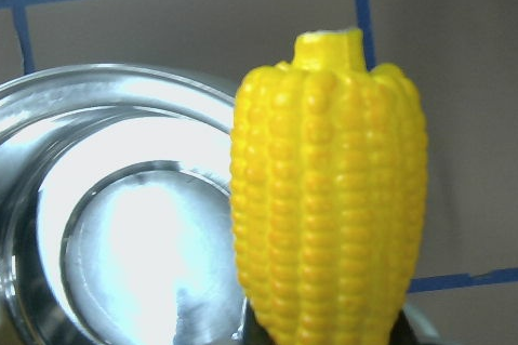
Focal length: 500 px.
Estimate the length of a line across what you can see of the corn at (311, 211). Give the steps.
True size ≈ 5.0 cm
Edges: (231, 211), (423, 211)
Apparent size = 423 − 231 = 192 px
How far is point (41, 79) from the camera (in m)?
0.207
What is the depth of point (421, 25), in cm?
33.8
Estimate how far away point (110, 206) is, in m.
0.276
